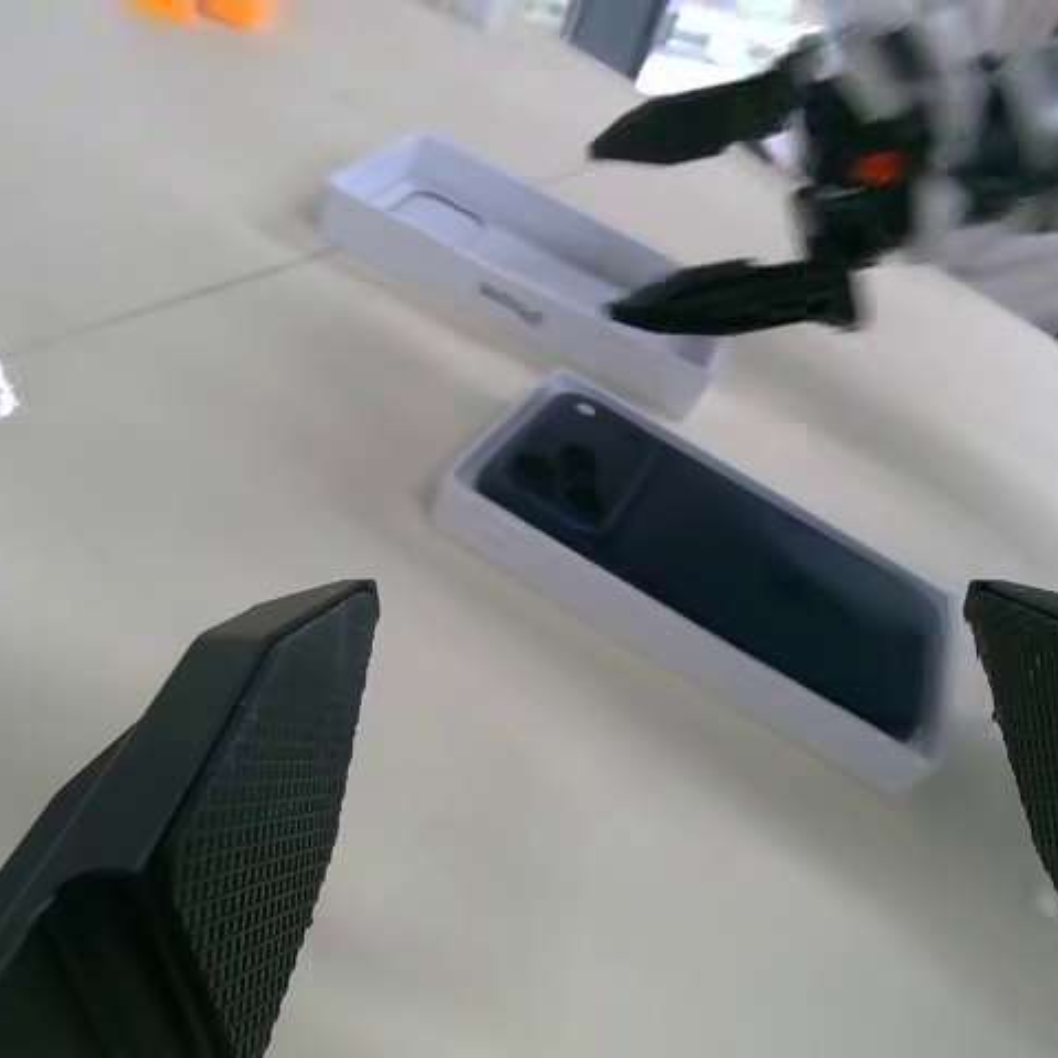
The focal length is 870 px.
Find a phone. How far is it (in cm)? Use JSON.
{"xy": [843, 622], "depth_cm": 28.1}
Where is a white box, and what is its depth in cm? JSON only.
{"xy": [494, 219], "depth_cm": 41.4}
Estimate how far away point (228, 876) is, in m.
0.065
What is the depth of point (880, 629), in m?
0.288
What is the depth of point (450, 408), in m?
0.302
